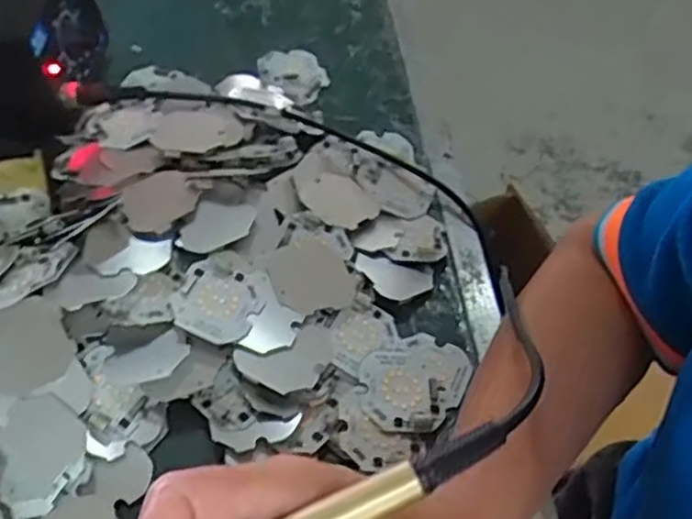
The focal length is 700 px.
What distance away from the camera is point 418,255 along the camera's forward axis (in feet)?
1.455

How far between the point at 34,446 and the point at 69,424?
0.065 ft

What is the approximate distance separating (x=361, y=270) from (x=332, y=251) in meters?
0.021

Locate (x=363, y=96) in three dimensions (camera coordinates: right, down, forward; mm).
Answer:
(14, -126, 546)

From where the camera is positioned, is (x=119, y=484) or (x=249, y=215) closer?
(x=119, y=484)

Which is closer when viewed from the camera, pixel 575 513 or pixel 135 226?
pixel 135 226

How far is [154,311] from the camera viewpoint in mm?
386

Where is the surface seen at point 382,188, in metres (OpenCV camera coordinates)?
(0.024, -0.048, 0.474)

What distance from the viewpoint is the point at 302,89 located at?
0.546 meters

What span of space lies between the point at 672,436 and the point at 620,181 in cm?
131.5

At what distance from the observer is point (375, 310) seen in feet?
1.383

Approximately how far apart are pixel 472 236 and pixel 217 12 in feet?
1.047

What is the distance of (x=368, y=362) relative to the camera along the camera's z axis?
0.398m

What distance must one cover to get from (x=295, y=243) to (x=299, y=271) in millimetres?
23

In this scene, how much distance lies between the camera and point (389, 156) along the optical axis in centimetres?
48.7

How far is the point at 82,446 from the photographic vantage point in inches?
13.99

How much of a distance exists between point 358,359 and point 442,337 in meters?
0.054

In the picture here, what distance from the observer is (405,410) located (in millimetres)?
381

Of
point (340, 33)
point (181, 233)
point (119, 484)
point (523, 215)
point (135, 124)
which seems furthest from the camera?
point (523, 215)

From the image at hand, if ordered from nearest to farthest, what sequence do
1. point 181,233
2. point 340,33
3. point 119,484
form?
point 119,484 < point 181,233 < point 340,33

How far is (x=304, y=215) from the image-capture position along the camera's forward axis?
0.439 meters

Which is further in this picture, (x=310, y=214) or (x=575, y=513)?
(x=575, y=513)

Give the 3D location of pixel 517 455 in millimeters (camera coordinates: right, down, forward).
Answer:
(63, 72, 259)
